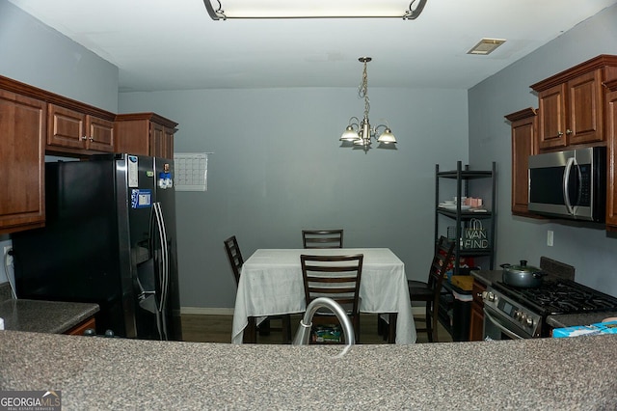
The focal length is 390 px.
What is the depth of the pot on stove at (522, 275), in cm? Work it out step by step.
Edge pixels: (501, 274), (544, 274)
True span ≈ 26.4 cm
Span in the image = 544 - 501 = 43 px
Distance = focal length · true span / span in the image = 390 · 26.4 / 43 = 239.4 cm
